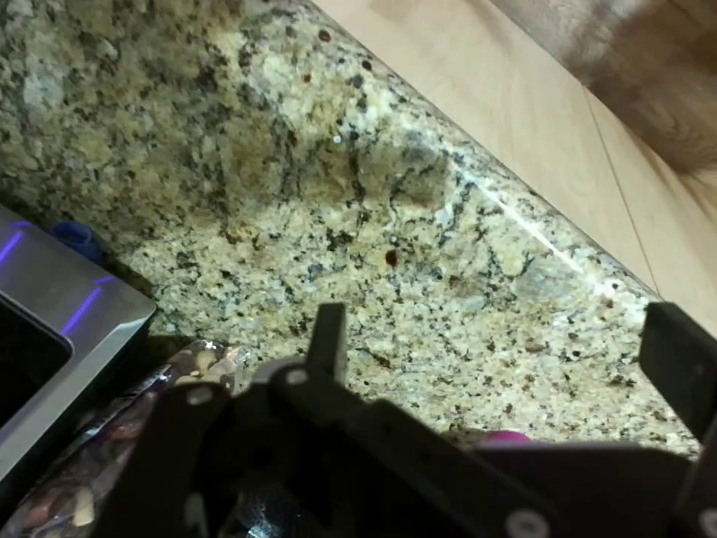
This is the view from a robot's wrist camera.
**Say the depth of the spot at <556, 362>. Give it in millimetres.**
329 millimetres

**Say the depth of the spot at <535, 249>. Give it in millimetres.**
282 millimetres

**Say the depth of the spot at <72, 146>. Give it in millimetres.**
319 millimetres

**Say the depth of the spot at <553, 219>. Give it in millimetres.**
273 millimetres

